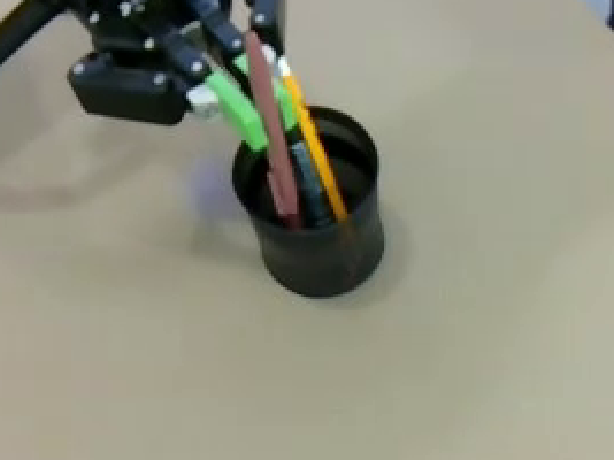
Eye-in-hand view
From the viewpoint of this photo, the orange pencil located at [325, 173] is 47.2 cm away.
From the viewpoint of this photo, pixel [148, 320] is 54.5 cm away.
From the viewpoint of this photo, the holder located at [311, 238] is 46.4 cm away.
